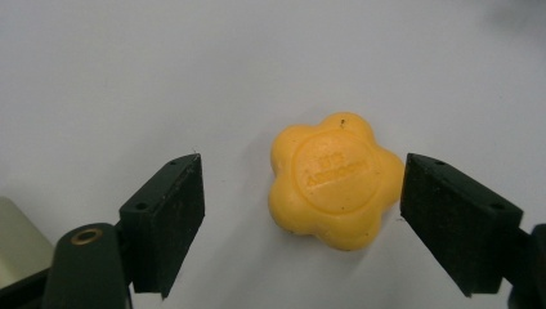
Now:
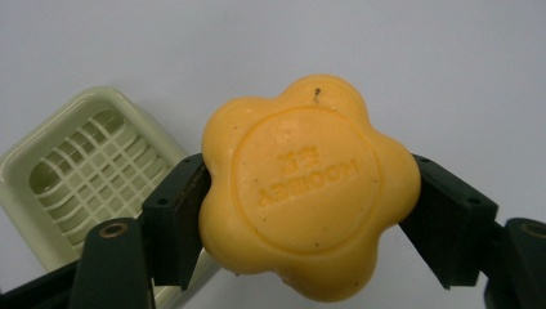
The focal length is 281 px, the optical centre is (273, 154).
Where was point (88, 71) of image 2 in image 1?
out of view
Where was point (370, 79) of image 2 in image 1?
[261, 136]
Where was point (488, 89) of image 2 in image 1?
[393, 134]
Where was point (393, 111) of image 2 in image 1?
hidden
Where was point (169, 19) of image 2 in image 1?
[46, 91]
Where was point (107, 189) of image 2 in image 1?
out of view
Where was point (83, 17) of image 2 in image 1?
out of view
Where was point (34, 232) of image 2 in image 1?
out of view
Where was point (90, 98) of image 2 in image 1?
out of view
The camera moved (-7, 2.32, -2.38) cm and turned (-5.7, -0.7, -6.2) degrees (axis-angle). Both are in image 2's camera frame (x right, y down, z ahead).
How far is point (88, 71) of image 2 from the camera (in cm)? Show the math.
Same point in image 1: out of view, so can't triangulate
Depth ~ 20.4 cm
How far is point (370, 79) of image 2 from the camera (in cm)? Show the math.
Same point in image 1: (261, 136)
Lens distortion: small
Corrected for the turn = (261, 136) rotated by (5.7, 0.7, 6.2) degrees = (268, 107)
Parallax in x = 268 - 370 = -102 px
Pixels from centre = 268 - 273 = -5 px
Depth = (focal length * move right - pixels from centre * move ahead) / parallax = (281 * (-7) - (-5) * (-2.38)) / (-102) = (-1967 - 11.9) / (-102) = -1978.9 / (-102) = 19.4 cm
